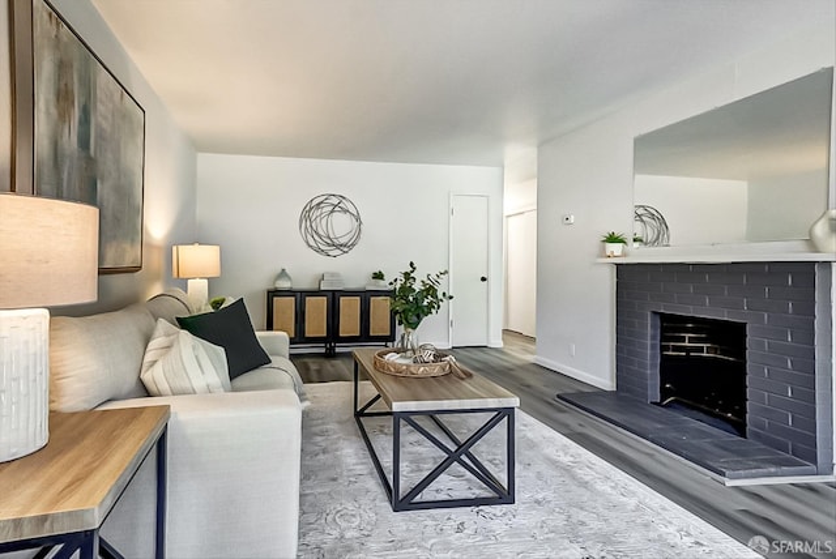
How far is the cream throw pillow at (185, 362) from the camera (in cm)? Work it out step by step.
Opposite edges: (141, 368), (228, 368)
True size ≈ 33.5 cm
Apparent size = 228 − 141 = 87 px
Focal length ≈ 510 px
Depth = focal length × true size ÷ apparent size = 510 × 33.5 ÷ 87 = 196.4 cm
